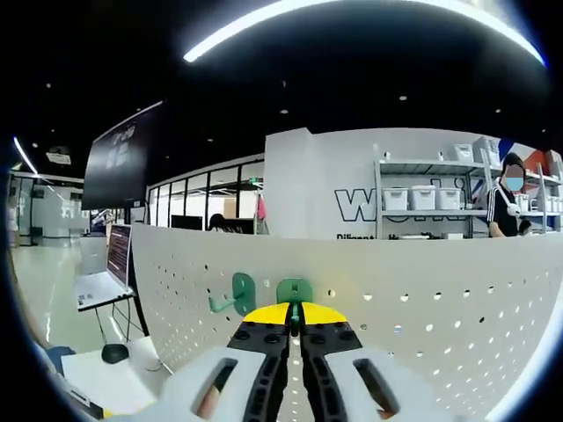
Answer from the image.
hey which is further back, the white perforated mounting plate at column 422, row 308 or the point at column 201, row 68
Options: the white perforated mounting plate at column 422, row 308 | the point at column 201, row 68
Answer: the point at column 201, row 68
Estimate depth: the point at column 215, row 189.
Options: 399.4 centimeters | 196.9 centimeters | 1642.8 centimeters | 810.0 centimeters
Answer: 399.4 centimeters
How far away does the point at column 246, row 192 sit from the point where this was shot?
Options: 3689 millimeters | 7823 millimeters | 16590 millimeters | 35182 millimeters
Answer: 3689 millimeters
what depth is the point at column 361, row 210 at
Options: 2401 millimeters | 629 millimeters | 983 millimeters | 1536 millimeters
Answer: 2401 millimeters
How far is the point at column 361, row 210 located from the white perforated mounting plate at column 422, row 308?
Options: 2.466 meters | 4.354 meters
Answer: 2.466 meters
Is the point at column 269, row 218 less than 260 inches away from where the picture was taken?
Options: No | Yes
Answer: Yes
